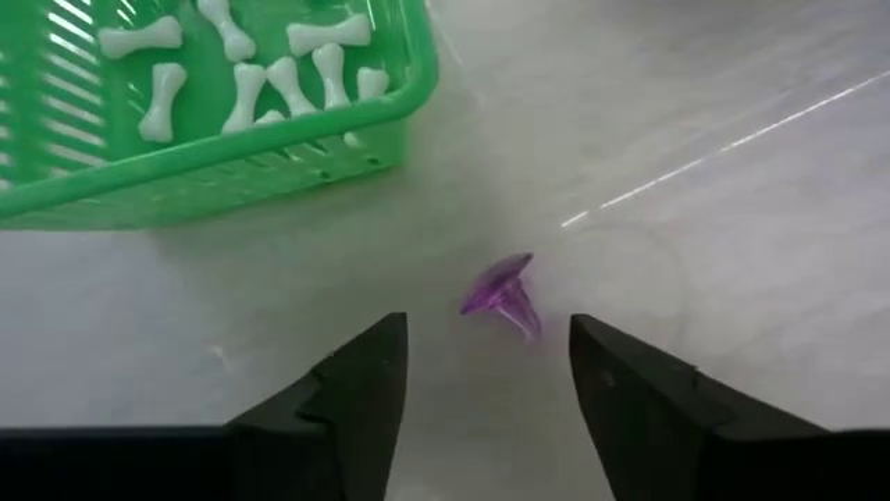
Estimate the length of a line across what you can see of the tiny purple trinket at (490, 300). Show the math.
Real size ≈ 1.8 cm
Edge pixels: (464, 303), (527, 296)
Size in pixels = √((527 − 464)² + (303 − 296)²) = 63 px
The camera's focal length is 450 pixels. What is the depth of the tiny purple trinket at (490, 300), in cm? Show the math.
Depth = focal length × real size / size in pixels = 450 × 1.8 / 63 = 12.9 cm
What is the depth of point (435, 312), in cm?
12.6
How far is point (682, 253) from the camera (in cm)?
12.4
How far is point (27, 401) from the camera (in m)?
0.131
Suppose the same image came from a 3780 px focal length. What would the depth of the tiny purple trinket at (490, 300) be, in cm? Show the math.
Depth = focal length × real size / size in pixels = 3780 × 1.8 / 63 = 108.0 cm
